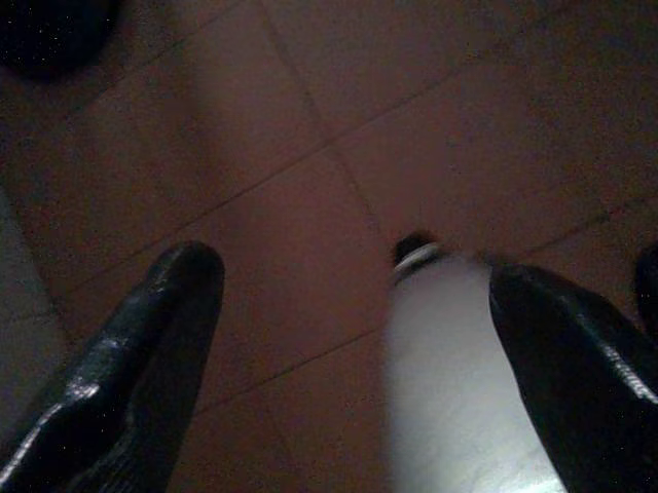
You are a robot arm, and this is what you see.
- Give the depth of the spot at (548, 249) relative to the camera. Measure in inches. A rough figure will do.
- Around 22 inches.
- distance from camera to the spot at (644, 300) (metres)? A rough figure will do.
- Around 0.54 metres.
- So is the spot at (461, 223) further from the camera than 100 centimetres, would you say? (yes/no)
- No.
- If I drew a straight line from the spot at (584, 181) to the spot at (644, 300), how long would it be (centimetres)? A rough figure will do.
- Around 17 centimetres.
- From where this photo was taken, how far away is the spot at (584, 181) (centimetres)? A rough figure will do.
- Around 56 centimetres.
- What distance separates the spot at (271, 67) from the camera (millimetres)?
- Around 646 millimetres.
